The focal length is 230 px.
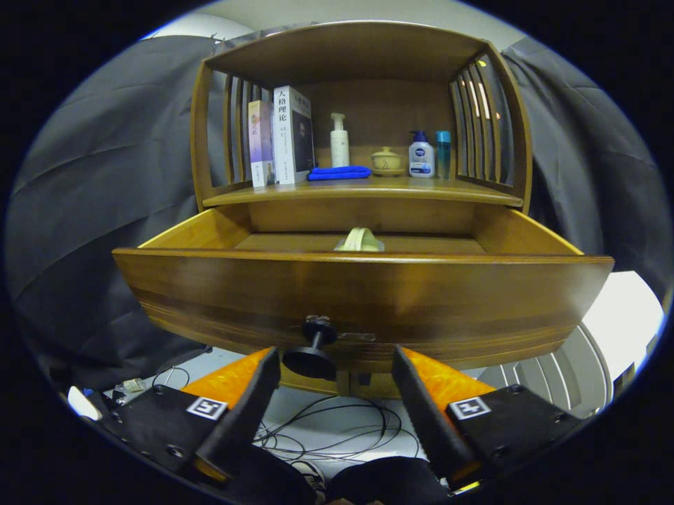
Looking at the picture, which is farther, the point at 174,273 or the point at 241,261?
the point at 174,273

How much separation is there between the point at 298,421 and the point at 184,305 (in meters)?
0.567

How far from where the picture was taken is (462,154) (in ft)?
1.611

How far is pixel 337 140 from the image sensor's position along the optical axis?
0.498 meters

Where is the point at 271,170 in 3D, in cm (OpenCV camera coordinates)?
(-15.0, -21.5, 48.0)

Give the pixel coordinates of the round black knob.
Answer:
(312, 354)

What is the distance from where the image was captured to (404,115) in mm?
514

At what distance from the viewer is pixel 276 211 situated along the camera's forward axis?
475 millimetres

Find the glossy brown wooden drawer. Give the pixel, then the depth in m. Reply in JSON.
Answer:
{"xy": [364, 294], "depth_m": 0.138}

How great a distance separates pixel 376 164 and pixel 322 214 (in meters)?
0.198

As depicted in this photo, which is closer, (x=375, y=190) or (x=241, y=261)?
(x=241, y=261)

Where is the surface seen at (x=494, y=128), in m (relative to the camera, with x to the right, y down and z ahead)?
(0.292, -0.274, 0.290)

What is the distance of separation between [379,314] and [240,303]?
10.3 cm

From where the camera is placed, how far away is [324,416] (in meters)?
0.490

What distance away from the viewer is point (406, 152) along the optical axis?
1.850ft

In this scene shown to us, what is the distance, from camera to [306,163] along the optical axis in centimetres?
51.1

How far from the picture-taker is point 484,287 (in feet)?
0.401

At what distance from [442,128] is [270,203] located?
518 mm

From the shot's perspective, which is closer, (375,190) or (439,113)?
(375,190)
